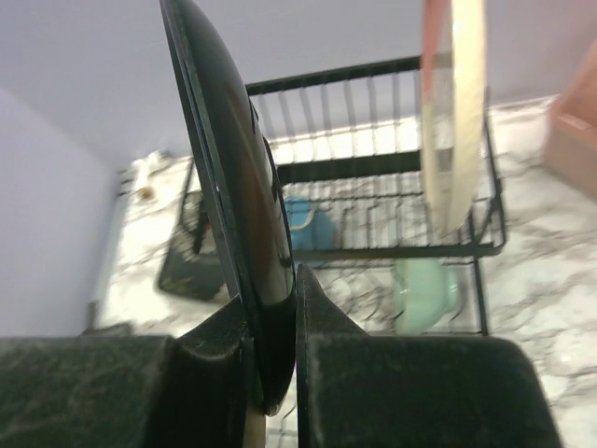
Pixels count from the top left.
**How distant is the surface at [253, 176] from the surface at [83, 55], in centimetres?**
59.1 centimetres

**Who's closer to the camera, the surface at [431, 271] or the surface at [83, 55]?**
the surface at [431, 271]

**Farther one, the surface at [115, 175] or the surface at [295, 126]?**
the surface at [115, 175]

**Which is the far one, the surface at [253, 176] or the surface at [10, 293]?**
the surface at [10, 293]

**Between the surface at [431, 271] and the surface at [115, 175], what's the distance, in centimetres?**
70.2 centimetres

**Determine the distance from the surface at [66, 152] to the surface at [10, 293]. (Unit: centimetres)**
27.6 centimetres

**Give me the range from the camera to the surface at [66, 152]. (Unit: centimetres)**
69.1 centimetres

